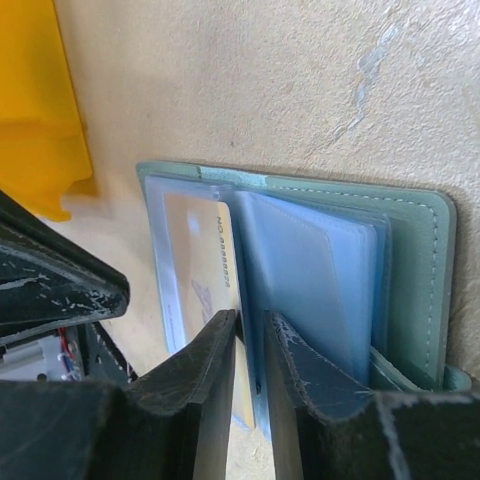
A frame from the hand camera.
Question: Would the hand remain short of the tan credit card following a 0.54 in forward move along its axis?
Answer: yes

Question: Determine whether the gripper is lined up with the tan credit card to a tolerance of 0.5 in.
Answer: no

